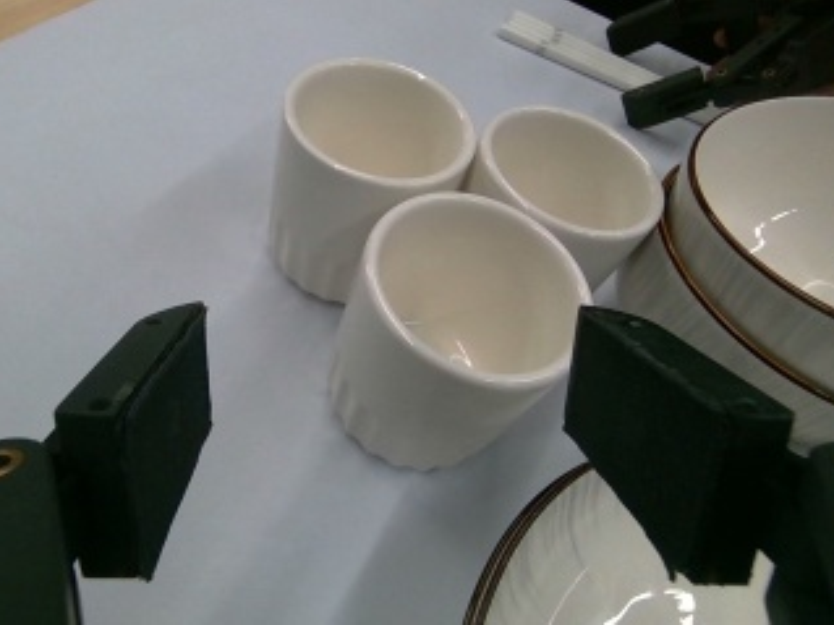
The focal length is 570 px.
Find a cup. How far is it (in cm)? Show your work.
Position in the image: (469, 291)
Endpoints: (413, 467), (501, 204)
Apparent size = √((501 − 413)² + (467 − 204)²) = 277 px
True size ≈ 8.5 cm
Distance from the camera = focal length × true size / apparent size = 570 × 8.5 / 277 = 17.5 cm
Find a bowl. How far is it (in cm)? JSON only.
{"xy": [780, 197], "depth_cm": 20.5}
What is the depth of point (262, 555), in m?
0.166
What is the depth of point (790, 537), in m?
0.065
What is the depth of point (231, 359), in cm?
20.0
